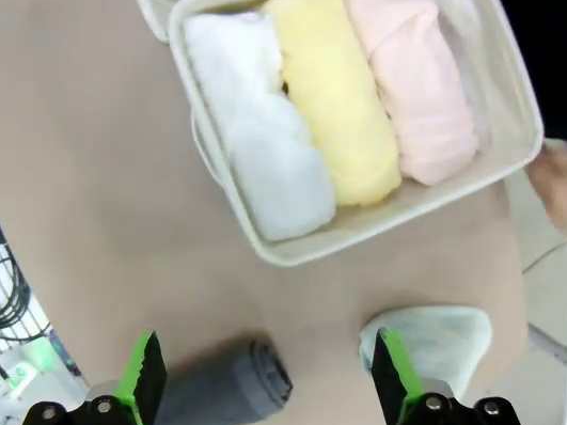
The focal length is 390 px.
(1) If I'm looking through this camera, how far away is the white towel at (256, 159), in centimetres?
Solution: 31.5cm
(2) What distance is the yellow towel at (335, 100) from the camera at, in centimetres?
Solution: 32.7cm
(3) How far does the camera sit from the pink towel at (411, 80), in centimetres?
Solution: 33.4cm
(4) Can you estimate how far the yellow towel at (335, 100) is from the white towel at (256, 159), in centimetres?
Solution: 8.7cm
(5) What's the depth to the point at (9, 143), in centimetres?
Solution: 36.2cm
(6) From the camera's point of view, is the point at (340, 168) or the point at (420, 323) farther away?
Solution: the point at (420, 323)
(7) What is the distance between the pink towel at (411, 80) and the point at (9, 143), measured point to point, in centimetres?
Solution: 43.6cm
